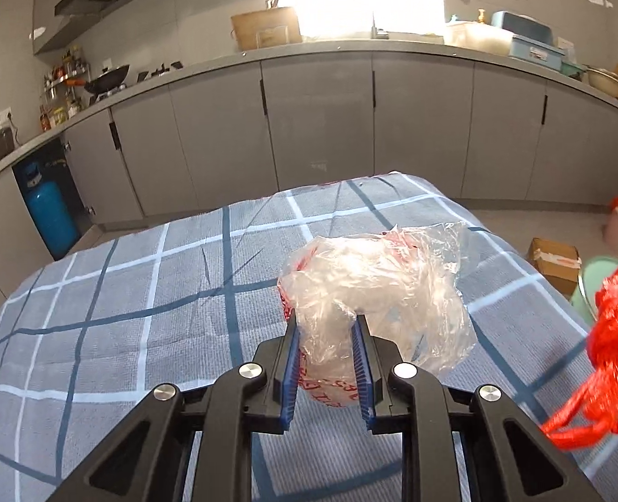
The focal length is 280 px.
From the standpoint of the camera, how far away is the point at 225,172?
1205mm

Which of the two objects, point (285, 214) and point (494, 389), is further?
point (285, 214)

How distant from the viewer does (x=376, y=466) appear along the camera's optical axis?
14.6 centimetres

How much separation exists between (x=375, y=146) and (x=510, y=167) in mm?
678

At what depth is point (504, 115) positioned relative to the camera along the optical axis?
2.939ft

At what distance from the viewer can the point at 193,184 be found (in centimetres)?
125.0

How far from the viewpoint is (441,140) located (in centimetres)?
102.4

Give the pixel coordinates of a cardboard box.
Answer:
(554,259)

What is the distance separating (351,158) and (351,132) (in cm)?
11.5

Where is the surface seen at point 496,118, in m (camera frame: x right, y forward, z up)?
(0.793, 0.915, 0.566)

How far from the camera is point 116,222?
1.417 meters

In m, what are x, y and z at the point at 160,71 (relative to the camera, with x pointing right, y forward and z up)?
(-0.770, 1.075, 0.899)

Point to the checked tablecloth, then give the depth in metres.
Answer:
(141, 323), 0.265 metres

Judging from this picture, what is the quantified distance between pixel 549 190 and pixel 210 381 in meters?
1.655

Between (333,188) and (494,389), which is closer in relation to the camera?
(494,389)

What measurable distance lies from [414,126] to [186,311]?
1.076 meters

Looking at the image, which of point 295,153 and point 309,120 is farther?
point 295,153

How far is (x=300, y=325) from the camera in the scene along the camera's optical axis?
0.349 feet

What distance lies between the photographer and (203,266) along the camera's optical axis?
324 mm
